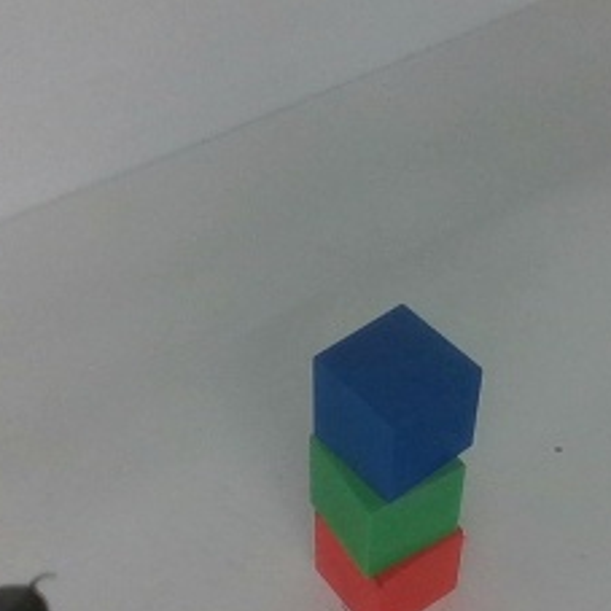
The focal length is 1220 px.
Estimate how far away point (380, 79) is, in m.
0.900
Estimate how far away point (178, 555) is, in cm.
61.2
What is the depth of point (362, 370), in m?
0.484
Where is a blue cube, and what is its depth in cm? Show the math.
Location: (394, 378)
Edges: (338, 342), (454, 458)
Size in pixels = √((454 − 338)² + (458 − 342)²) = 164 px
Actual size ≈ 6.9 cm
Distance from the camera = focal length × actual size / size in pixels = 1220 × 6.9 / 164 = 51.3 cm
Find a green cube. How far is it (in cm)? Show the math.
Location: (386, 528)
Edges: (314, 501), (457, 525)
Size in pixels = √((457 − 314)² + (525 − 501)²) = 145 px
Actual size ≈ 6.6 cm
Distance from the camera = focal length × actual size / size in pixels = 1220 × 6.6 / 145 = 55.5 cm
